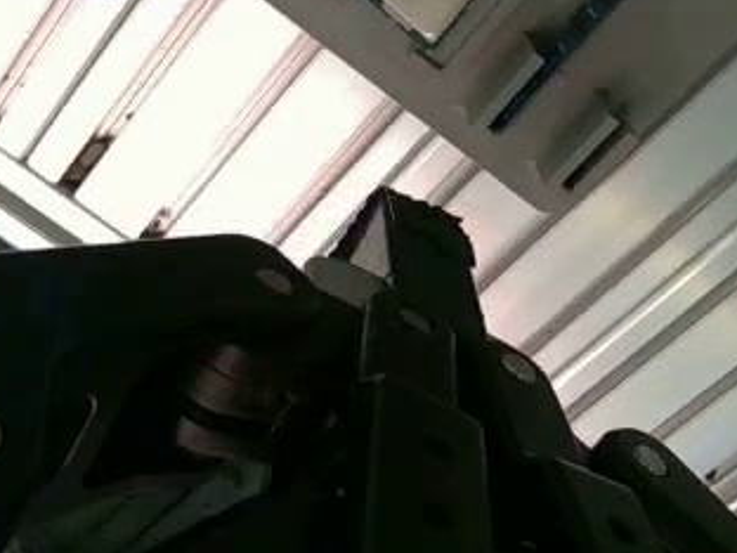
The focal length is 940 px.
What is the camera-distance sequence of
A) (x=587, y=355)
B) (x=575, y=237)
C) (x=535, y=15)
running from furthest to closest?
(x=587, y=355), (x=575, y=237), (x=535, y=15)

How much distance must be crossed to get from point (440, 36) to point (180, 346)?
0.839ft

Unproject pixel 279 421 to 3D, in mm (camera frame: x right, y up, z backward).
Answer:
(-11, -17, -112)

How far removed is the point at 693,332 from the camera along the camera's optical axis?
1.358 ft

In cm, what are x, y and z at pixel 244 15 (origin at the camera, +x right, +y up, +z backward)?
(-4.6, 9.7, -35.2)

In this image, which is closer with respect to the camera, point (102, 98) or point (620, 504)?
point (620, 504)

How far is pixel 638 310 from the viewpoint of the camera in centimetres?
41.0

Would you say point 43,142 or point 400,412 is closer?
point 400,412

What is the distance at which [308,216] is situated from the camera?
392 mm

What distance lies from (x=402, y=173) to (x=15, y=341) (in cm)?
30.6

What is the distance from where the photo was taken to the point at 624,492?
4.05 inches

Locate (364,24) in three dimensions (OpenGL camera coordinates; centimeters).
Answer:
(-0.1, 9.1, -34.3)

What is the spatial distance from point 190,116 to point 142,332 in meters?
0.29

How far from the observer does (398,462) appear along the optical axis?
8.8 centimetres

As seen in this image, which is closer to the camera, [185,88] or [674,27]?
[674,27]

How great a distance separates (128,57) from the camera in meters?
0.36

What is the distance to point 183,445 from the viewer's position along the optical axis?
0.349 ft

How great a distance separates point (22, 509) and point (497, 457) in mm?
60

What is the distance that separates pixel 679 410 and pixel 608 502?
0.36m

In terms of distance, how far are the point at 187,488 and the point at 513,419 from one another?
0.134 feet

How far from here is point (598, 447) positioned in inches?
4.85

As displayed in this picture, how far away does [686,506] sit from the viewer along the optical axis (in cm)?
11.3

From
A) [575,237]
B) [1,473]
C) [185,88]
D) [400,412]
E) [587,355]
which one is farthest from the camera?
[587,355]
